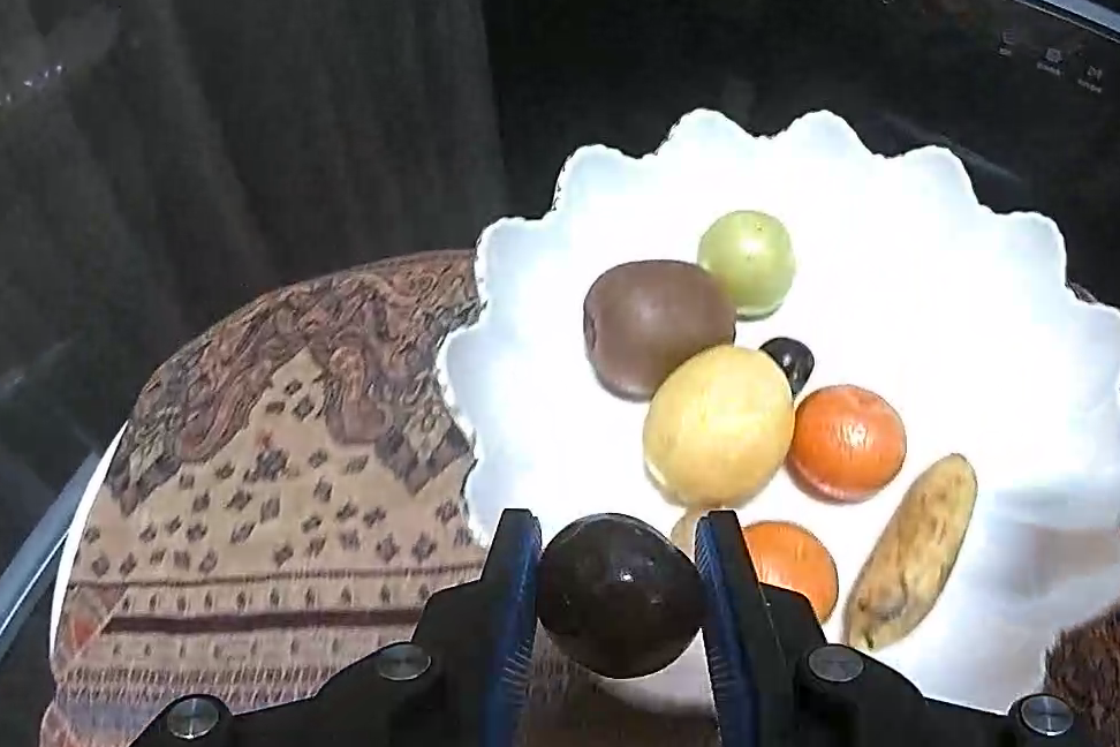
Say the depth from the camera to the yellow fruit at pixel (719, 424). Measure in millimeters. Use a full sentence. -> Measured from the camera, the yellow fruit at pixel (719, 424) is 245 mm away.
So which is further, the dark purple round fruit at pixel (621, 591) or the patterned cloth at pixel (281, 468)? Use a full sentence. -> Checking the dark purple round fruit at pixel (621, 591) against the patterned cloth at pixel (281, 468), the farther from the camera turns out to be the patterned cloth.
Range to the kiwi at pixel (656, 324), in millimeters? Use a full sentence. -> The kiwi at pixel (656, 324) lies at roughly 277 mm from the camera.
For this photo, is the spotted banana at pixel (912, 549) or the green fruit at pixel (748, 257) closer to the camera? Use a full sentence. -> Weighing the spotted banana at pixel (912, 549) against the green fruit at pixel (748, 257) for camera distance, the nearer is the spotted banana.
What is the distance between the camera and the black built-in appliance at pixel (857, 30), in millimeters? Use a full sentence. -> The range from the camera to the black built-in appliance at pixel (857, 30) is 379 mm.
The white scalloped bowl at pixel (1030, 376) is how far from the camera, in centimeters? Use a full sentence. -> The camera is separated from the white scalloped bowl at pixel (1030, 376) by 28.6 cm.
